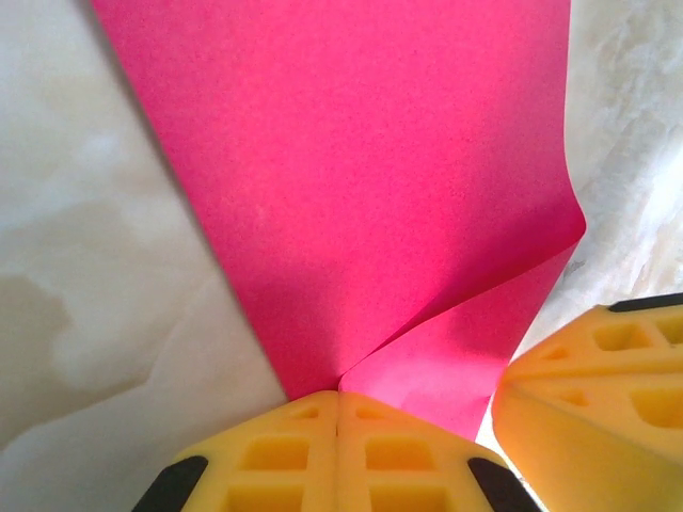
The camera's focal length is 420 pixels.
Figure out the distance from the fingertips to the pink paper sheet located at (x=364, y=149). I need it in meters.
~0.057 meters
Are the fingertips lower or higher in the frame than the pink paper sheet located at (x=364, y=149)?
lower
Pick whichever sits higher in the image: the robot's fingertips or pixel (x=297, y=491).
the robot's fingertips
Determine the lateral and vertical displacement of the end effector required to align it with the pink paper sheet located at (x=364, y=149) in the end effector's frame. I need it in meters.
right: 0.004 meters / up: 0.057 meters
